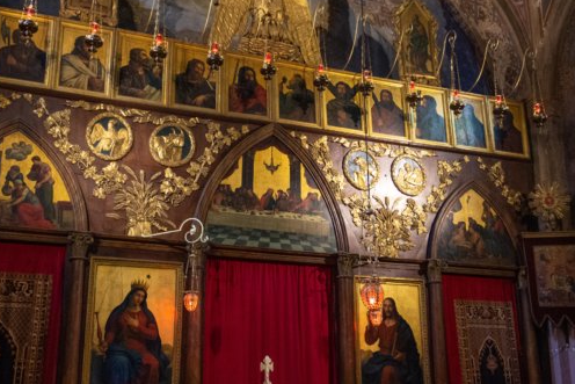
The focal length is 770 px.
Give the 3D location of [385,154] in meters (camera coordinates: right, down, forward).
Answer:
(1.63, -0.62, 12.86)

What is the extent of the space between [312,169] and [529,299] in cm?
430

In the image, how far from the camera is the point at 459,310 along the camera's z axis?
41.5 feet

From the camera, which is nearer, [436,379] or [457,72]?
[436,379]

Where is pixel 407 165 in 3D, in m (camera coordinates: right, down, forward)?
(2.00, -0.45, 12.90)

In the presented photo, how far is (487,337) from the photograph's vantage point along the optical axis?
12744mm

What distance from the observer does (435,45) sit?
14.1 meters

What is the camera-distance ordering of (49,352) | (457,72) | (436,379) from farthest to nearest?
(457,72) → (436,379) → (49,352)

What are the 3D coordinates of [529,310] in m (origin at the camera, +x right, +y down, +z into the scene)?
(4.02, 1.97, 12.98)

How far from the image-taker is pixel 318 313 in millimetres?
11785

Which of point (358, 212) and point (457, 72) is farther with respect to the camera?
point (457, 72)

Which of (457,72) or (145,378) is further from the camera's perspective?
(457,72)

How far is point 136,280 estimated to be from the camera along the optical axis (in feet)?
34.8

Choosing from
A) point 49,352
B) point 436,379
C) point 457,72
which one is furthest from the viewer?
point 457,72

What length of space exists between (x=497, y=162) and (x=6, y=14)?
8440mm

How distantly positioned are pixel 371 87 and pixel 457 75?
362 cm

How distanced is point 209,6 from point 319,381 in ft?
22.3

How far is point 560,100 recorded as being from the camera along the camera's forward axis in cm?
1391

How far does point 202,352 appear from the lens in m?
10.7

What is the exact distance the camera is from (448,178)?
1315 centimetres

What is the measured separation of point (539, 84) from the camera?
13819mm

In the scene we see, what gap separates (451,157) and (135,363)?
6428 millimetres

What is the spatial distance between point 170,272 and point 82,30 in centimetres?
377
